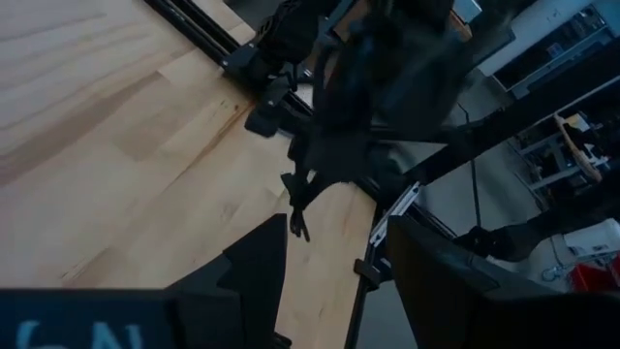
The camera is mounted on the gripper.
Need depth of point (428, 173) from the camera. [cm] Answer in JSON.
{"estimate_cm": 60.2}
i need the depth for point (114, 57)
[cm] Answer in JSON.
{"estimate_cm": 46.2}
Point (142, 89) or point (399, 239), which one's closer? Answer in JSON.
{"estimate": "point (399, 239)"}
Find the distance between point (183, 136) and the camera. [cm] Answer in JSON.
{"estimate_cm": 46.8}
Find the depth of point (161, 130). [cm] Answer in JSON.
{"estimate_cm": 45.1}
